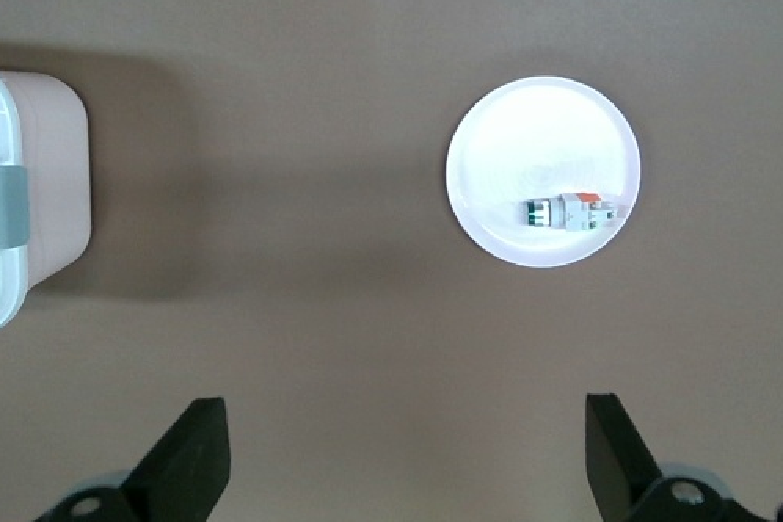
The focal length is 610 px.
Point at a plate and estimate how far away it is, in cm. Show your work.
Location: (543, 137)
Endpoints: (446, 172), (639, 172)
Size in pixels = 639 - 446 = 193 px
Actual size ≈ 18.4 cm
Depth = focal length * actual size / size in pixels = 610 * 18.4 / 193 = 58.2 cm
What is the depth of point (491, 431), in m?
0.644
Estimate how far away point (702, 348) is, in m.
0.617
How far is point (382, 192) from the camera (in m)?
0.604
